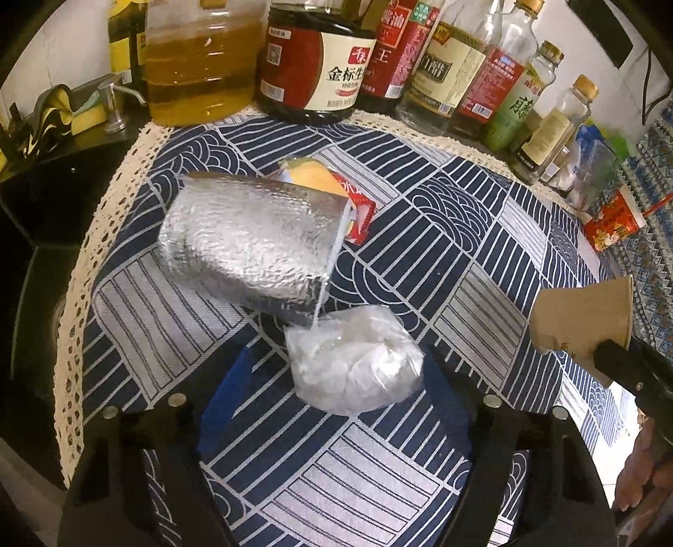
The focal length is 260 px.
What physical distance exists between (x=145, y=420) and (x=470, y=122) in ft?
1.308

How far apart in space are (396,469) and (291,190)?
14.9 centimetres

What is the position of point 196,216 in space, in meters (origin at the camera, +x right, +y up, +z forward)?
(-0.057, 0.026, 0.092)

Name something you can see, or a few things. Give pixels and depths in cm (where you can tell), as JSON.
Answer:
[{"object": "clear plastic bag", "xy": [353, 362]}, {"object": "silver foil pouch", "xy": [248, 244], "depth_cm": 8.8}]

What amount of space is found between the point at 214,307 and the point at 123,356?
63mm

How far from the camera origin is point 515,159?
10.79 inches

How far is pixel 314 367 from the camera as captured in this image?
9.6 cm

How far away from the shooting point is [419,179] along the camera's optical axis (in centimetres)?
21.2

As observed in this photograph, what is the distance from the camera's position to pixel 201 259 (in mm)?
91

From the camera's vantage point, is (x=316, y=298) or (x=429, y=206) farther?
(x=429, y=206)

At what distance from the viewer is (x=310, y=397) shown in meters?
0.099

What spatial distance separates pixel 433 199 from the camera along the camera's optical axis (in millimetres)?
203

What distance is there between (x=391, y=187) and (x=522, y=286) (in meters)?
0.147

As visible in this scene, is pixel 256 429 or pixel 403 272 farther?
pixel 403 272

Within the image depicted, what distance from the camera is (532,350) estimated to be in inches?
6.57

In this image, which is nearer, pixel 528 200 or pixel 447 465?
pixel 447 465

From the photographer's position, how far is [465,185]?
23.1cm

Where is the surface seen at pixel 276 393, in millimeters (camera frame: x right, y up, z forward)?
(-30, -56, 118)
